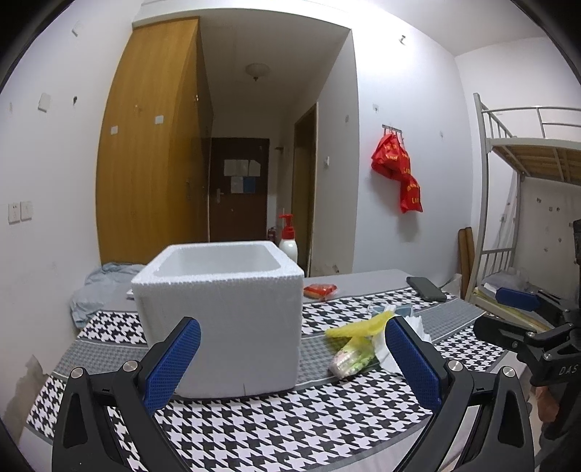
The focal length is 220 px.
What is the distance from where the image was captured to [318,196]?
2.13 meters

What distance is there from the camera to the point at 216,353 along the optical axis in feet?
0.69

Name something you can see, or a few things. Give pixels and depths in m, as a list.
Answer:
- foam box [222,320]: 0.203 m

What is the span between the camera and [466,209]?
184.4cm

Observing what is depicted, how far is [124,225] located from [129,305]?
1.10 m

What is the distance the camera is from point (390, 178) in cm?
144.9

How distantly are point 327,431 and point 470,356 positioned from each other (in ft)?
0.95

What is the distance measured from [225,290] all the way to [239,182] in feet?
12.57

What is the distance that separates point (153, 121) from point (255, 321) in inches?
60.47

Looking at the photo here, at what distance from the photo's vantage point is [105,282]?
99.7 centimetres

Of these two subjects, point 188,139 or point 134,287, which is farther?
point 188,139

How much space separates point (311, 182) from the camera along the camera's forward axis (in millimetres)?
2408

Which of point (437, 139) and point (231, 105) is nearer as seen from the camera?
point (437, 139)

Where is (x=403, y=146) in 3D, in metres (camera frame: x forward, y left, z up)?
(1.467, -0.877, 0.836)

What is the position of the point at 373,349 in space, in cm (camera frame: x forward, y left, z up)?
(29.1, -11.9, -14.1)

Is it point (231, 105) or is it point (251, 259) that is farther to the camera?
point (231, 105)

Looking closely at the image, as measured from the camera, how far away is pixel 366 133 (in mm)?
1369

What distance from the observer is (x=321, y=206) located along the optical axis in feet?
6.82
